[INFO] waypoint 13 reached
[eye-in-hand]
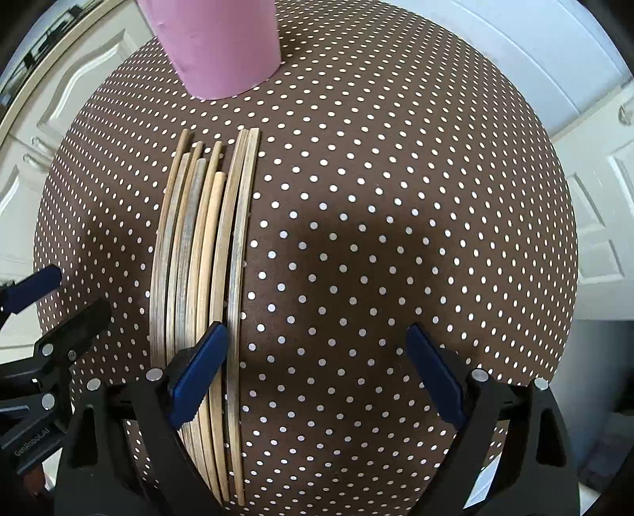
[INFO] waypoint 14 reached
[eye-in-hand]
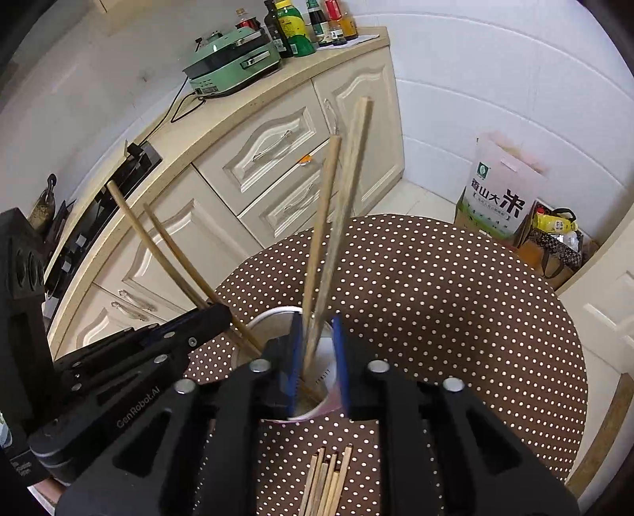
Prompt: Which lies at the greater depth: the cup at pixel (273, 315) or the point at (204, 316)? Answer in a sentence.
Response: I think the cup at pixel (273, 315).

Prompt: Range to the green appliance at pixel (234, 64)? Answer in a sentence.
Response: The green appliance at pixel (234, 64) sits about 19.2 inches away.

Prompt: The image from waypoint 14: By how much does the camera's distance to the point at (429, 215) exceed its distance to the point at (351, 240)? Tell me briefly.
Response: About 29.6 inches.

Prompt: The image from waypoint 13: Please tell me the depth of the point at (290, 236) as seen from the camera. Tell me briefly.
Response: 4.9 inches, roughly.

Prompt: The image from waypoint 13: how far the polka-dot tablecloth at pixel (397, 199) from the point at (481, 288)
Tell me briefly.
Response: Around 2.9 inches, point to point.

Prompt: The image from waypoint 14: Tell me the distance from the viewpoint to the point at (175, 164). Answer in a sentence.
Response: I'd estimate 17.5 inches.

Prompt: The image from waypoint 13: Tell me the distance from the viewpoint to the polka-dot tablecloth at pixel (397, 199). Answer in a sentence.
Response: The polka-dot tablecloth at pixel (397, 199) sits about 5.1 inches away.

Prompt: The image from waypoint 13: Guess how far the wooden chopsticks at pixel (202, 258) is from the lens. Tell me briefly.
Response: Maybe 4.7 inches.

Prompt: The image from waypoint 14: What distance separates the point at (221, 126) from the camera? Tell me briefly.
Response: Approximately 18.6 inches.

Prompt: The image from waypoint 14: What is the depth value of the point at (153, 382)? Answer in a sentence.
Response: It's 2.8 inches away.

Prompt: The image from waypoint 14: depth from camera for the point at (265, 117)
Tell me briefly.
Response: 21.3 inches.

